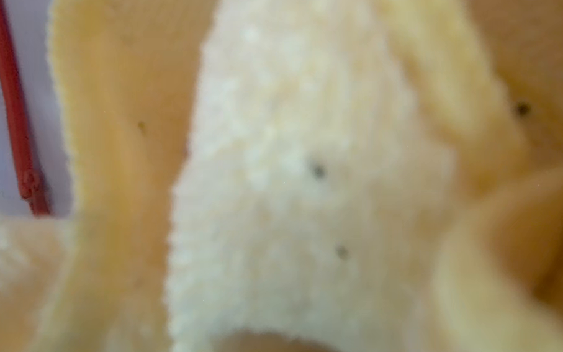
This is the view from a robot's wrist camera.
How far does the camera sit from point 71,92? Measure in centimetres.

7.6 centimetres

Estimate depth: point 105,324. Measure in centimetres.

6.9 centimetres

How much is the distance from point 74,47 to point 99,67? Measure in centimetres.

0.6 centimetres

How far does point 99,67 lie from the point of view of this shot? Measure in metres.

0.078 metres

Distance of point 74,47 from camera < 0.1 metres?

yes

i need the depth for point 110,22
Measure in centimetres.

7.9 centimetres

